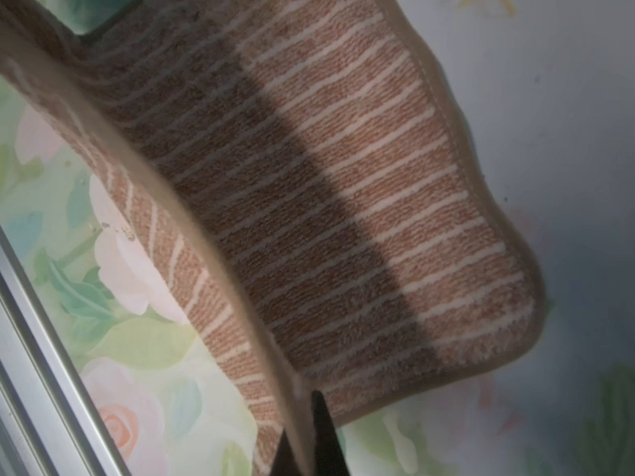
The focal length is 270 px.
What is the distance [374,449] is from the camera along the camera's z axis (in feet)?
0.45

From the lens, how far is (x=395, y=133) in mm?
129

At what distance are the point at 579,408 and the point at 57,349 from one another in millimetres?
277

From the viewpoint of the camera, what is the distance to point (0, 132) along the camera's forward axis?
0.16 metres

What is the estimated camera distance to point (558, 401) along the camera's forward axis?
0.420ft

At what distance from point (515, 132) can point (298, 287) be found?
4.68 inches

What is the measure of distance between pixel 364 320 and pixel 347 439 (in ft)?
0.19

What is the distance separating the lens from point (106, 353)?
15.0 centimetres

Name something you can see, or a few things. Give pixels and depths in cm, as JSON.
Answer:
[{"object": "dishcloth", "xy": [329, 205], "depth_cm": 13.1}]

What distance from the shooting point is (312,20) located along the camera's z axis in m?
0.13

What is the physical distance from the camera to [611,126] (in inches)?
4.99

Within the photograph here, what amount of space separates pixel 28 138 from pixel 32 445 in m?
0.18

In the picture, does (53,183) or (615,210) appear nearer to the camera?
(615,210)

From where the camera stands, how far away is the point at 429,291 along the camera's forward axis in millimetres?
129

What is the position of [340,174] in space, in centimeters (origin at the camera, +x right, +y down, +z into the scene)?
(1.0, -2.8, 13.0)

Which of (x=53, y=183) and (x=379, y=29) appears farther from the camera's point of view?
(x=53, y=183)

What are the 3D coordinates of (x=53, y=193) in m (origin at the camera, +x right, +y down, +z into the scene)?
(-0.159, -0.025, 0.153)
